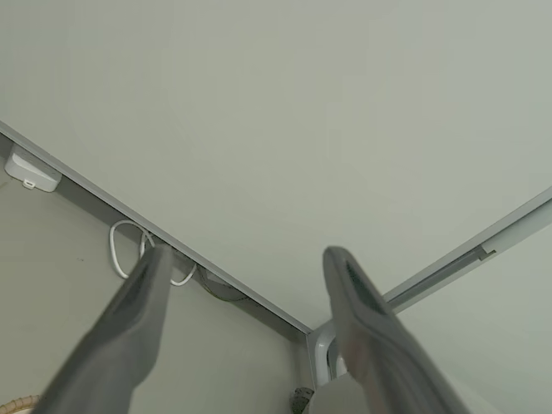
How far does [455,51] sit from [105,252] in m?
0.690

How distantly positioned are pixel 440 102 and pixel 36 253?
703mm

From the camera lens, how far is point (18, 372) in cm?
51.2

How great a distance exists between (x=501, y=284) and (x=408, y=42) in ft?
1.841

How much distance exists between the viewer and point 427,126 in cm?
69.1

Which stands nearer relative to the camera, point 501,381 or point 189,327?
point 189,327

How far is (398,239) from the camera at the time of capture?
818 millimetres

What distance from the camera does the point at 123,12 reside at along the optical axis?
1.951ft

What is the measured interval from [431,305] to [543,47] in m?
0.547

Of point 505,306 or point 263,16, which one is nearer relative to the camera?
point 263,16

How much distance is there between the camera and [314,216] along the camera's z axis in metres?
0.785

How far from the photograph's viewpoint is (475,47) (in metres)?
0.626

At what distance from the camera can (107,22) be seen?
601 mm

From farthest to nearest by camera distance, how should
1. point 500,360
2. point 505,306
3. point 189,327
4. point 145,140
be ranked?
point 500,360
point 505,306
point 189,327
point 145,140

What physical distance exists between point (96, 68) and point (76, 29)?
59 millimetres

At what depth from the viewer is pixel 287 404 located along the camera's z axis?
846 mm

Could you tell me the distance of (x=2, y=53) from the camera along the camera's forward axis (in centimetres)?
62.1

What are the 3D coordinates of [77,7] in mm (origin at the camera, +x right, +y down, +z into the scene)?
(-288, -290, 590)

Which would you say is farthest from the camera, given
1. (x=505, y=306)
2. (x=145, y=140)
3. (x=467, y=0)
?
(x=505, y=306)

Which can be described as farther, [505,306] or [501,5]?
[505,306]

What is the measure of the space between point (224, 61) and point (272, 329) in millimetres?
633

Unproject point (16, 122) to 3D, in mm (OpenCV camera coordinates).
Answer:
(-443, -145, 680)

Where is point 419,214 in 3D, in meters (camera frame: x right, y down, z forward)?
(0.274, 0.015, 0.785)
